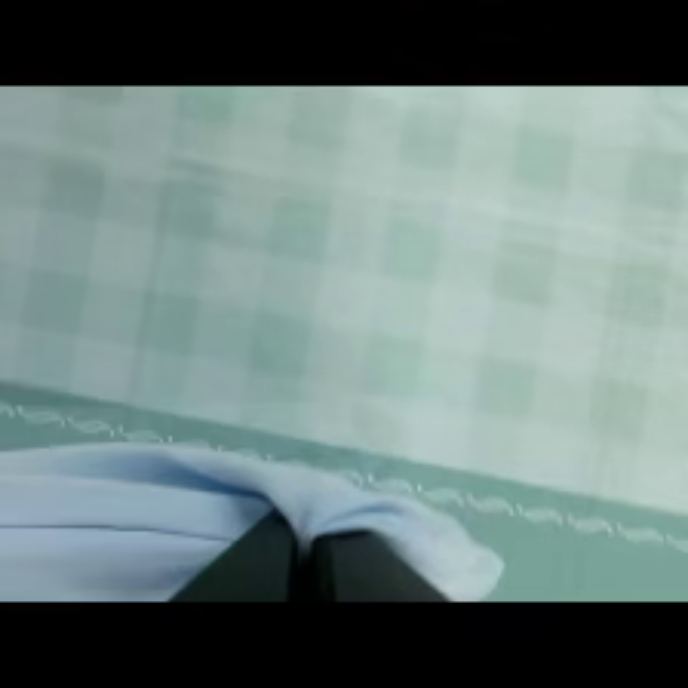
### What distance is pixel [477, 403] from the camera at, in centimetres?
50.2

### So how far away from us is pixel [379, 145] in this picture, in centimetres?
50.2

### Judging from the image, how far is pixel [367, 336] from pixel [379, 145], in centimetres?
13.6

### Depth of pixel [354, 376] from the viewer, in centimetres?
50.0

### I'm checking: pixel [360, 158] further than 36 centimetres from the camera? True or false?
true

